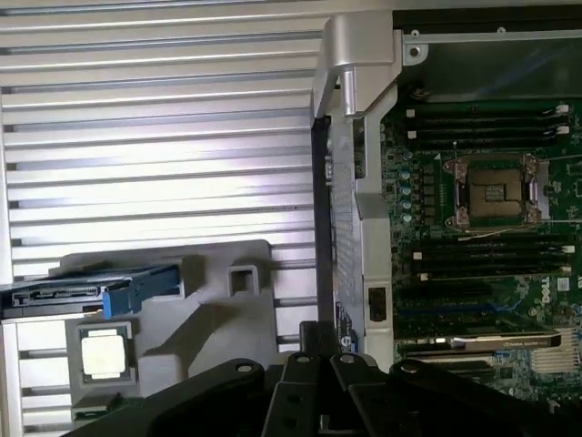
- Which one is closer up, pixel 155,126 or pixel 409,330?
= pixel 409,330
